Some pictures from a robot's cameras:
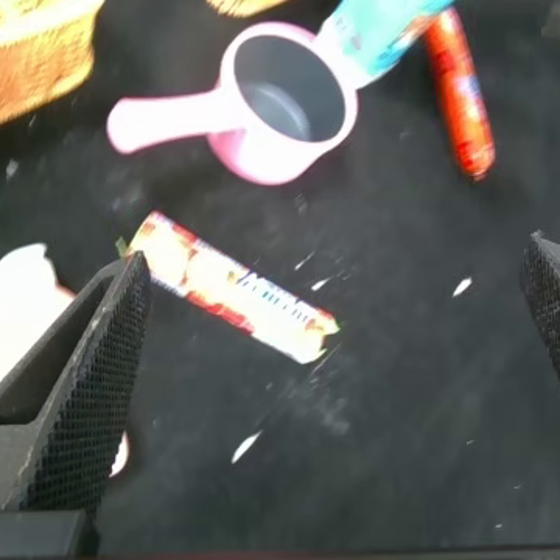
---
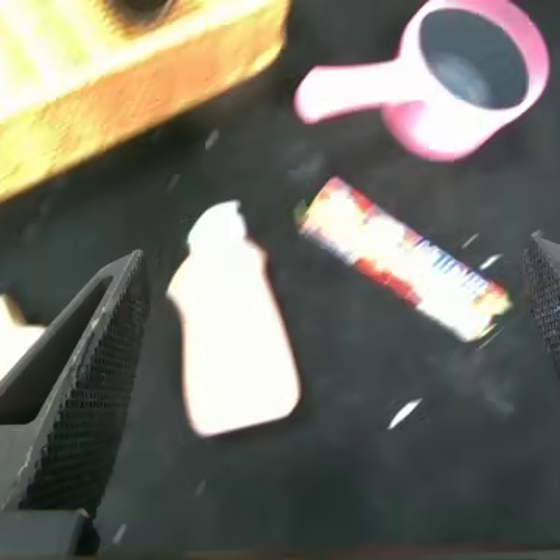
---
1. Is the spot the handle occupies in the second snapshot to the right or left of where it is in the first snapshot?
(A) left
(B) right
B
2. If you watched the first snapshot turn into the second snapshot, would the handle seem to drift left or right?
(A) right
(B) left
A
